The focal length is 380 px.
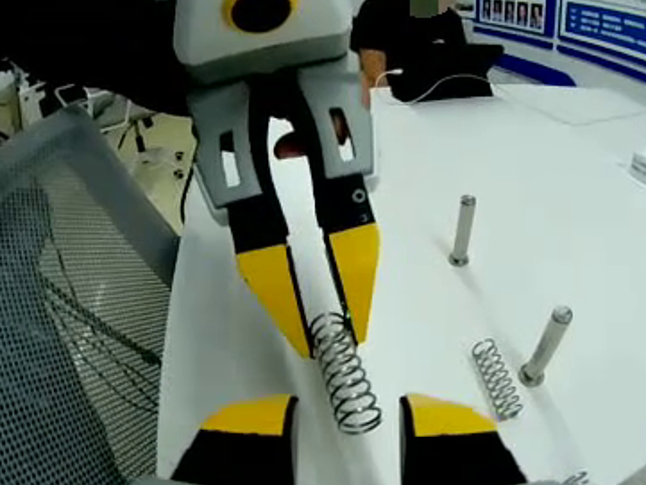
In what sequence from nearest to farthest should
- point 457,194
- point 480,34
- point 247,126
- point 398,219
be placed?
point 247,126
point 398,219
point 457,194
point 480,34

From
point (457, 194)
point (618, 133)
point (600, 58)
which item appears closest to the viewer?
point (457, 194)

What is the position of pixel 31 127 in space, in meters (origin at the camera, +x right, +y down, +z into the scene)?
(-0.225, -0.082, 0.215)

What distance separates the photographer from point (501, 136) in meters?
0.510

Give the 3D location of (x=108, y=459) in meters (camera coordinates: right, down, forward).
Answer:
(-0.129, 0.129, 0.170)

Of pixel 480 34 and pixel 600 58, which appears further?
pixel 480 34

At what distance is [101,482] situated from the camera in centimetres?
15.4

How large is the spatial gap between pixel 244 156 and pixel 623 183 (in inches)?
19.19

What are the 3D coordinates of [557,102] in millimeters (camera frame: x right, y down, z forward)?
(532, -315, 699)

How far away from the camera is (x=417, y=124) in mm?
563

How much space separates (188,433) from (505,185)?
0.389 metres

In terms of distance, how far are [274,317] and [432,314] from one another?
14.1 cm

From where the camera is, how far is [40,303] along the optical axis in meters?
0.184

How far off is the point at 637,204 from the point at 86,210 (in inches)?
22.57

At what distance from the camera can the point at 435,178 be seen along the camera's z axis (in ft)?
1.341

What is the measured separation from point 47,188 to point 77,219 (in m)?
0.036

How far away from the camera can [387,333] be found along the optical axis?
0.238 metres

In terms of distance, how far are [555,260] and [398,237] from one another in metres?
0.141

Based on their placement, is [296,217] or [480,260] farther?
[296,217]

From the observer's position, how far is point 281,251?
0.146m

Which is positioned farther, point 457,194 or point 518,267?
point 457,194

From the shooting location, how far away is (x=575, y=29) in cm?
192.8

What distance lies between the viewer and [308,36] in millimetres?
140
